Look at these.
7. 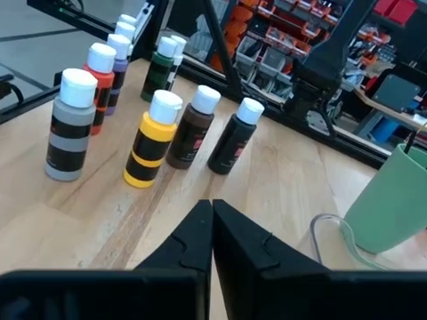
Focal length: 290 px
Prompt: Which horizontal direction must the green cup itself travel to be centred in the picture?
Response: Left

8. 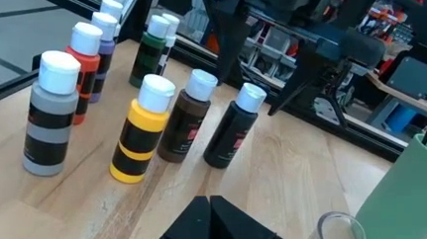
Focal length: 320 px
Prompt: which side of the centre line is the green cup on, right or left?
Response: Right

